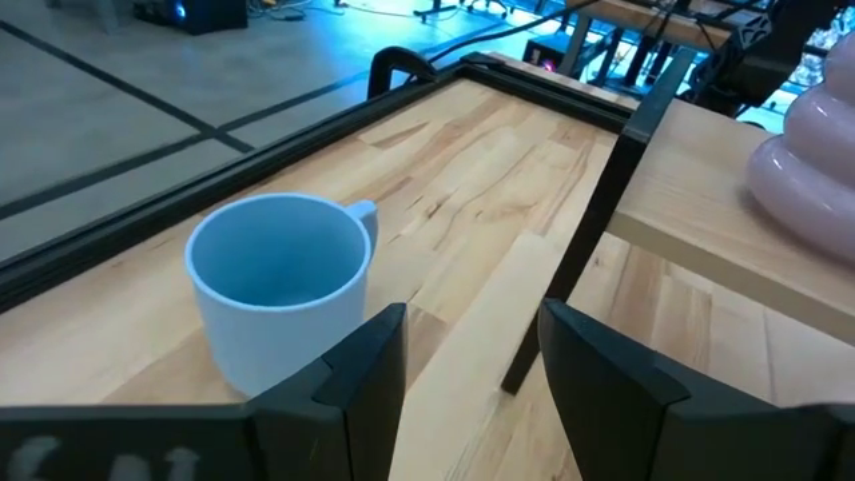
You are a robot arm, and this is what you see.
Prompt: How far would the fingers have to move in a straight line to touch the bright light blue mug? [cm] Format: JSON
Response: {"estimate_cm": 18}

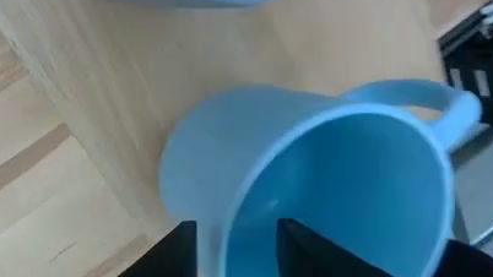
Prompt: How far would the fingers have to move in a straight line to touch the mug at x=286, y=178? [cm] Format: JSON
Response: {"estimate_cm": 9}

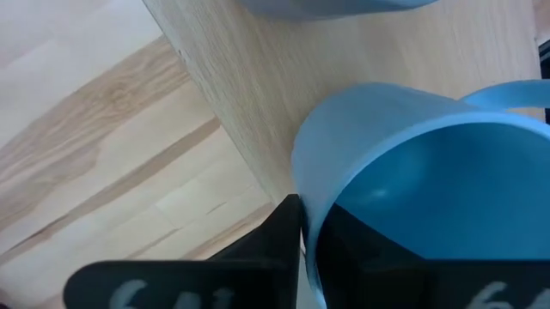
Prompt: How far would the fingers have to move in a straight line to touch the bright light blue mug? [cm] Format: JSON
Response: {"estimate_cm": 8}

